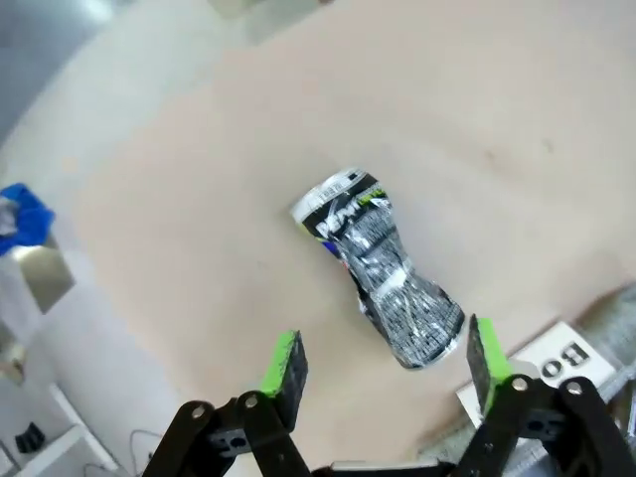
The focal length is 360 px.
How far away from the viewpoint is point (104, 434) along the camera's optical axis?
896 mm

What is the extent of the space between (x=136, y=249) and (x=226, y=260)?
3.09 inches

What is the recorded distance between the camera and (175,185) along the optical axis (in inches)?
10.35

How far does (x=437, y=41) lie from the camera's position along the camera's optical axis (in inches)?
9.68

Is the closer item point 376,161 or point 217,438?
point 217,438

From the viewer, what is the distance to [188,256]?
26.6 cm

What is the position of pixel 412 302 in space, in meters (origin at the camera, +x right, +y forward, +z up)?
(0.058, 0.215, -0.036)

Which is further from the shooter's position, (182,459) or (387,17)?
(387,17)

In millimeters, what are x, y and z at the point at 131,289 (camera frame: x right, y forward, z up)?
(-155, 271, -38)

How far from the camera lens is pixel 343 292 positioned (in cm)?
26.3

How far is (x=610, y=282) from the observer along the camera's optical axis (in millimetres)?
252

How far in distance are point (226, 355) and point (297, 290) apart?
79 millimetres

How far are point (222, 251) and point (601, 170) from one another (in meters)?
0.333

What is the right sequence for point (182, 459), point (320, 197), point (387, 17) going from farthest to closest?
1. point (387, 17)
2. point (320, 197)
3. point (182, 459)

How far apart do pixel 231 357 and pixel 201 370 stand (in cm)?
3.0

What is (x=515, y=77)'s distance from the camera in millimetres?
245

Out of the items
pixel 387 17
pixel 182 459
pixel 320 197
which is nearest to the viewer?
pixel 182 459

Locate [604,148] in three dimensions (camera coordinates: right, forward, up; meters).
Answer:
(0.259, 0.244, 0.086)

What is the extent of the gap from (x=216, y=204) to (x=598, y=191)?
32.5 centimetres

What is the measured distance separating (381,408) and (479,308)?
0.369 feet

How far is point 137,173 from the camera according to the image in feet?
0.864

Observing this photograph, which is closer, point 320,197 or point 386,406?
point 320,197

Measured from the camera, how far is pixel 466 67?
9.71 inches
